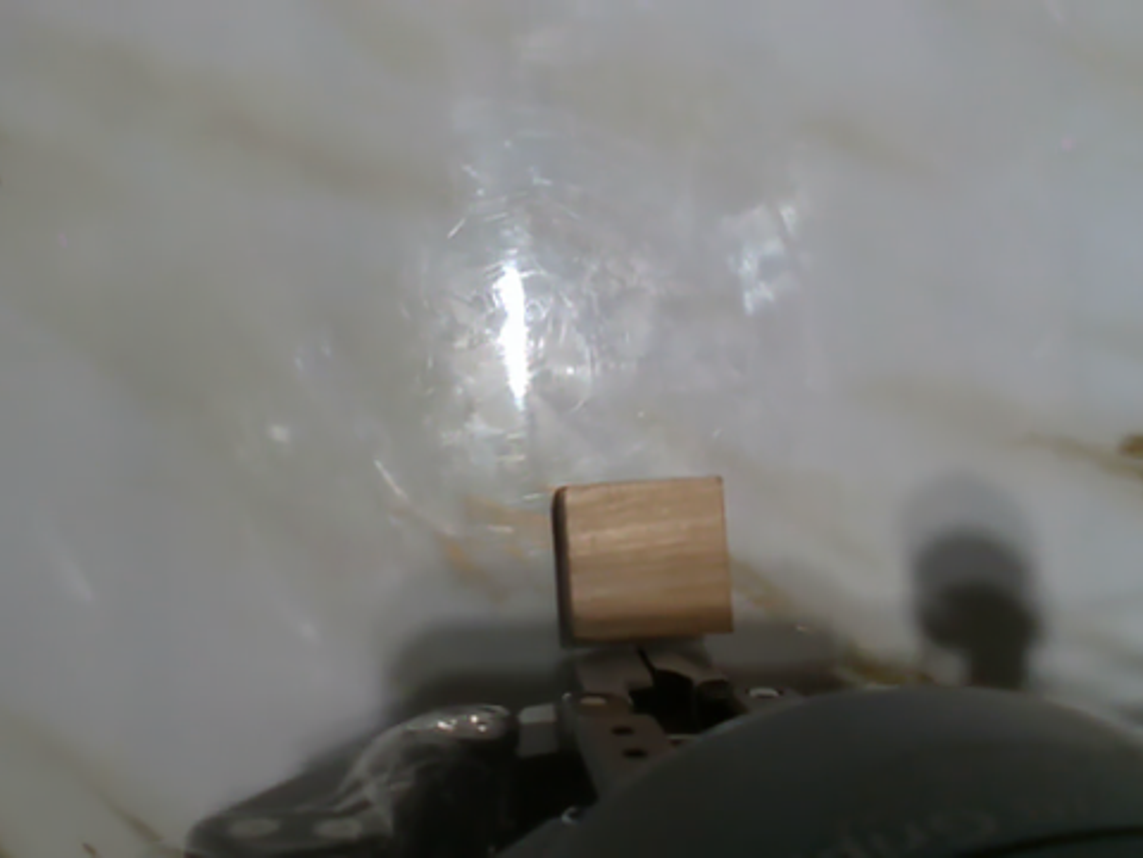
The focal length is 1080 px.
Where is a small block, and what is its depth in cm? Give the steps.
Position in the image: (641, 544)
Edges: (559, 567), (727, 554)
Span in the image = √((727 − 559)² + (567 − 554)²) = 169 px
True span ≈ 3.2 cm
Depth = focal length × true span / span in the image = 1080 × 3.2 / 169 = 20.4 cm
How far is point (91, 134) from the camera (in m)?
0.241
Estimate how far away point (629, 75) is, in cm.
23.7
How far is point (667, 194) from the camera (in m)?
0.236
